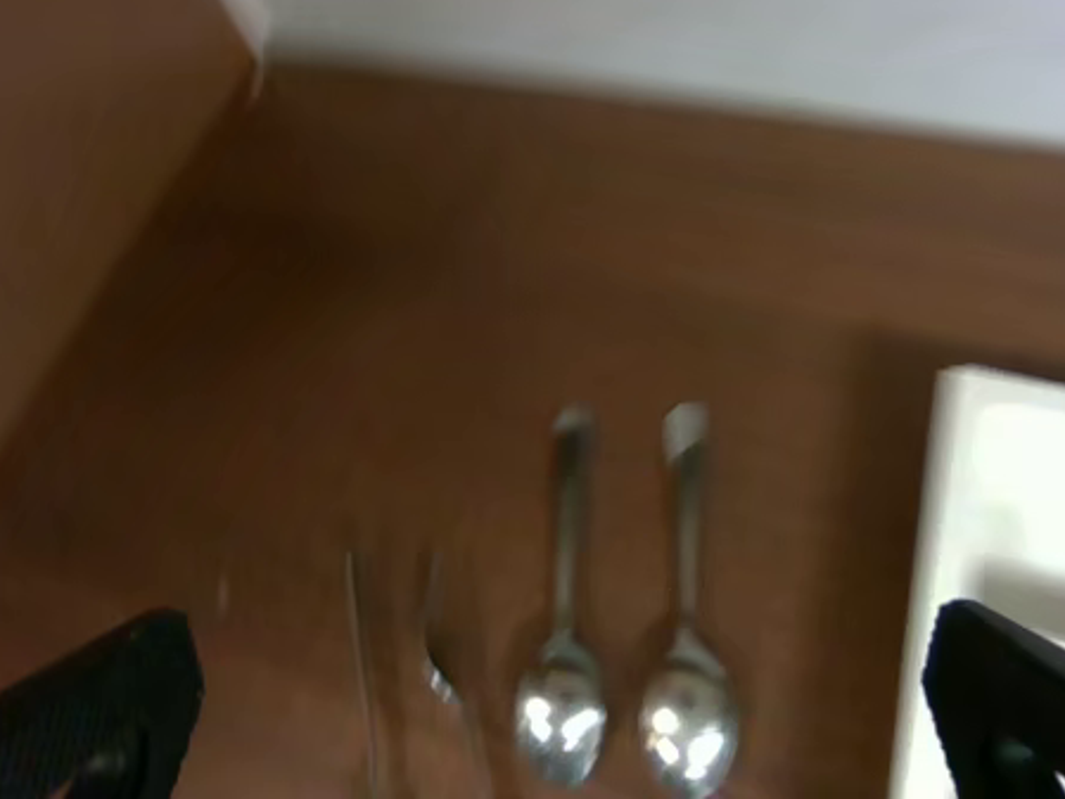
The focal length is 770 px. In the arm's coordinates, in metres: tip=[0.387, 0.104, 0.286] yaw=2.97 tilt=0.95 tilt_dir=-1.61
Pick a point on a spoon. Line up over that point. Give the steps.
Spoon: pixel (691, 731)
Going straight down, the gripper lands at: (673, 742)
Offset right in the image ≈ 0.008 m
Offset up in the image ≈ 0.004 m
Image right, in the arm's axes = (cos(yaw), sin(yaw)) = (cos(2.97), sin(2.97)) = (-0.985, 0.171)
Image up, in the arm's axes = (-sin(yaw), cos(yaw)) = (-0.171, -0.985)
Move = offset right × image right + offset up × image up = 0.008 × (-0.985, 0.171) + 0.004 × (-0.171, -0.985) = (-0.009, -0.003) m
Target = tip + move = (0.387, 0.104) + (-0.009, -0.003) = (0.378, 0.101) m
Length of the move = √((-0.009)² + (-0.003)²) = 0.009 m
Lined up before moving (within 0.02 m)? 0.009 < 0.02, so yes
